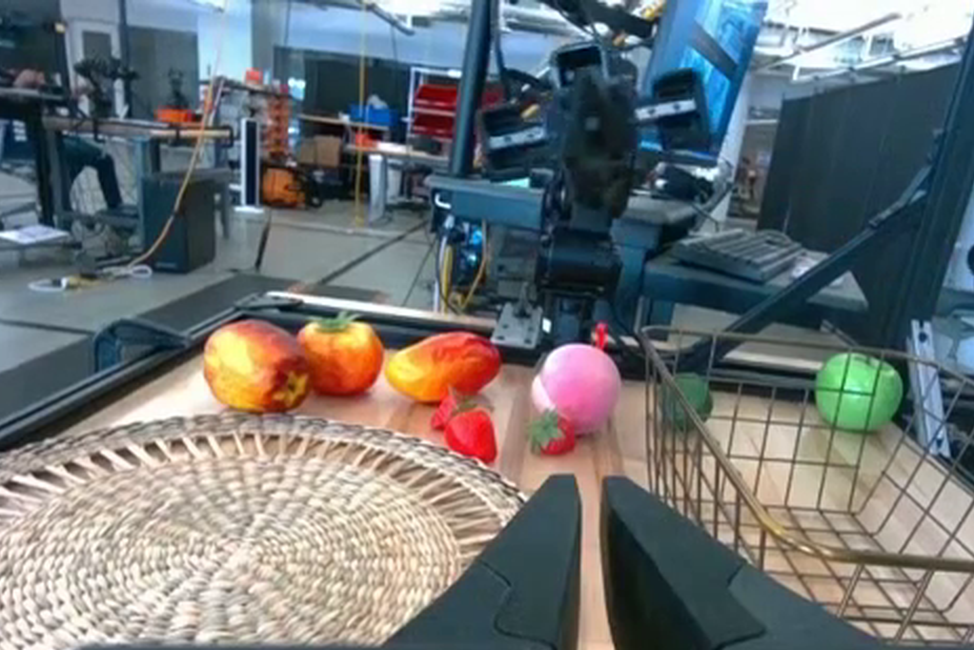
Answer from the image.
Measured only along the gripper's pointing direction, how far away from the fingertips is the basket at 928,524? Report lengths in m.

That'd be 0.264 metres.

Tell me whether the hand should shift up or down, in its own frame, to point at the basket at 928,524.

Go down.

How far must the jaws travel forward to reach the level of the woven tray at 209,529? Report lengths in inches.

Approx. 7.5 inches.

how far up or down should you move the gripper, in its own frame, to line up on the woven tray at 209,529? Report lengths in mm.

Move 123 millimetres down.

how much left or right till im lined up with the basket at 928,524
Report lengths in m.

Roughly 0.232 metres right.

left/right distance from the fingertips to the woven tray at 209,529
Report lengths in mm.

For the woven tray at 209,529: 168 millimetres left.

